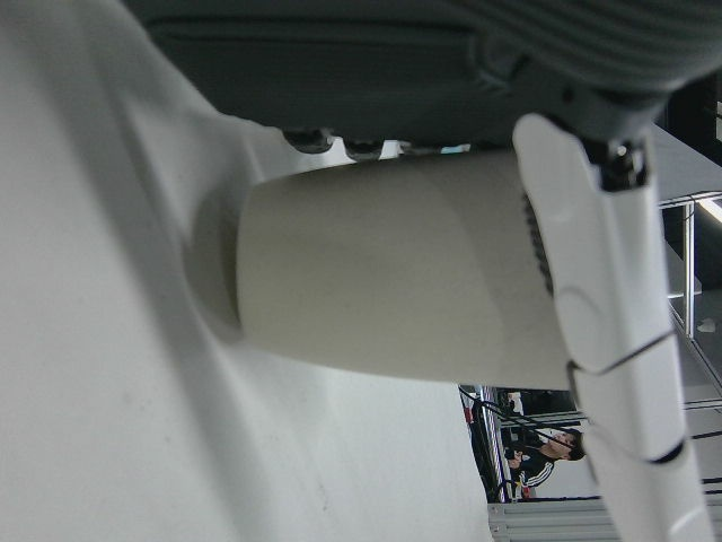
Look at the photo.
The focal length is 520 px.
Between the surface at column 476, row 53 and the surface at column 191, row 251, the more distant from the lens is the surface at column 191, row 251.
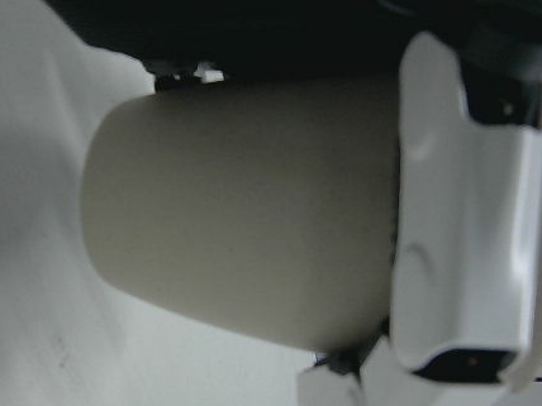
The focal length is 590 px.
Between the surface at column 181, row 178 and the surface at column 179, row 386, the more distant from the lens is the surface at column 179, row 386.
